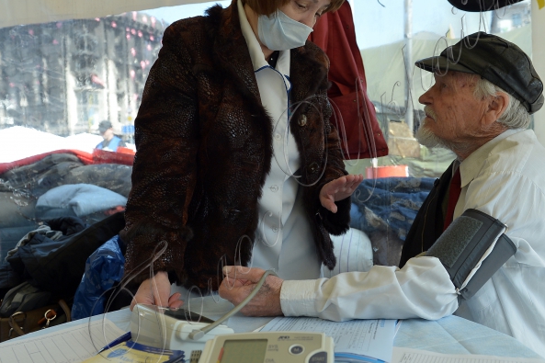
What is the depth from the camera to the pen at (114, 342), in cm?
99.9
